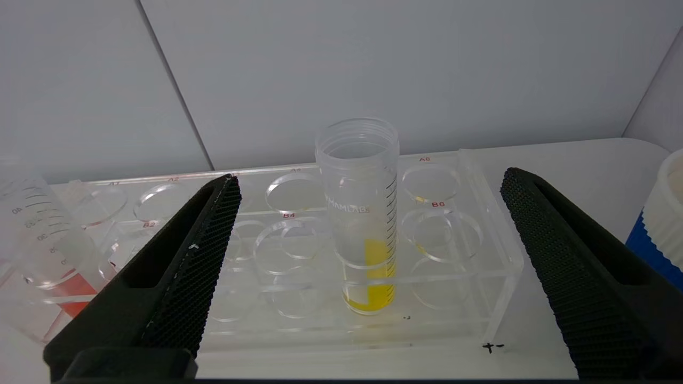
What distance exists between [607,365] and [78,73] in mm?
359

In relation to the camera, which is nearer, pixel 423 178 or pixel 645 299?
pixel 645 299

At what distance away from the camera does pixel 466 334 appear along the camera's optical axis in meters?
0.192

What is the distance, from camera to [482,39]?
26.6 centimetres

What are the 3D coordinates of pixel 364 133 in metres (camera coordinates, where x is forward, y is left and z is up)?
(0.131, -0.007, 0.024)

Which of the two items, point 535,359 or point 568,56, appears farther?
point 568,56

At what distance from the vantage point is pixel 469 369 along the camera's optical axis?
0.178 m

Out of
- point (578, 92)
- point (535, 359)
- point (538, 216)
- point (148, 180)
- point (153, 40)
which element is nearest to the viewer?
point (538, 216)

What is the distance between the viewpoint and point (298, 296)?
0.682 ft

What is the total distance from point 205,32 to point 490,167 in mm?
249

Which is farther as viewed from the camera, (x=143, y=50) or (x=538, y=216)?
(x=143, y=50)

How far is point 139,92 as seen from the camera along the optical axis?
0.938 ft

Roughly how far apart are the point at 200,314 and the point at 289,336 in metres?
0.119

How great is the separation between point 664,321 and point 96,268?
212mm

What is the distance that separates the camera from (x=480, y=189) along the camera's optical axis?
0.171 meters

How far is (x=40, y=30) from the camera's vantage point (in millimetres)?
251

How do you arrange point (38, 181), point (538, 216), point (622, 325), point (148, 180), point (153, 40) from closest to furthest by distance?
point (622, 325), point (538, 216), point (38, 181), point (148, 180), point (153, 40)

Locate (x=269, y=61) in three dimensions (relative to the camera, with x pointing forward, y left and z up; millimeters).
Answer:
(272, 59, 106)

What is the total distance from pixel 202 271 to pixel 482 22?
0.864 ft

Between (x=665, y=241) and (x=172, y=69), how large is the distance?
0.319 metres

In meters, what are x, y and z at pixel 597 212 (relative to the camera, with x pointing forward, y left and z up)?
(0.248, -0.183, -0.011)

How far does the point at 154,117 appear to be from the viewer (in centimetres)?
30.2

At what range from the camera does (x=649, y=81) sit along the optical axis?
293 mm
